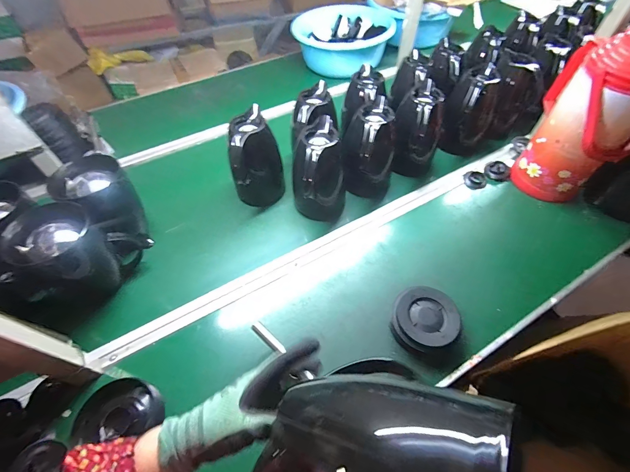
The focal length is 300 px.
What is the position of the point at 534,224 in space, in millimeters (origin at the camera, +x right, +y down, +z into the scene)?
(520, -27, 719)

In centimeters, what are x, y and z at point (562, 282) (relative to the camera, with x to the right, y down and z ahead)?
(50.4, 9.4, 62.1)

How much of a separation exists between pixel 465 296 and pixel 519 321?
0.100m

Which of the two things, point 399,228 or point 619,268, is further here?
point 619,268

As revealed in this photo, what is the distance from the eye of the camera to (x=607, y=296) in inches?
40.21

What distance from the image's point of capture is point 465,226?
28.37 inches

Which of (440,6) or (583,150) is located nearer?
(583,150)

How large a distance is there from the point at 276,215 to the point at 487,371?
1.804 ft

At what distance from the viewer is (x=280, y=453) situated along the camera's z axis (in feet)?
0.882

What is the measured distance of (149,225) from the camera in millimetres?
708

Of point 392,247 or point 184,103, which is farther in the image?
point 184,103

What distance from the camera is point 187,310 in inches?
23.41

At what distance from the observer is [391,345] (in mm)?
539

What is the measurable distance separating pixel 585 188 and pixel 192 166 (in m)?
1.016

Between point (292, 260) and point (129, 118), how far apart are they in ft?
2.377

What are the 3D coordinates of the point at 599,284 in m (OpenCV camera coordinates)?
(0.980, 0.168, 1.049)

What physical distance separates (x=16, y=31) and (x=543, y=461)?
3.073 metres

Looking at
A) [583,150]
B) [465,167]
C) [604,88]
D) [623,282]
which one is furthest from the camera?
[623,282]

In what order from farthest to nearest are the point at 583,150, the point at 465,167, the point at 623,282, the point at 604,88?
the point at 623,282, the point at 465,167, the point at 583,150, the point at 604,88

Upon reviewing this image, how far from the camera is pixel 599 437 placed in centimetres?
75.6

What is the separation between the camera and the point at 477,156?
0.835 metres

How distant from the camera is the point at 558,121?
64.6cm

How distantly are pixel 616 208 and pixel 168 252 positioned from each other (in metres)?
1.038
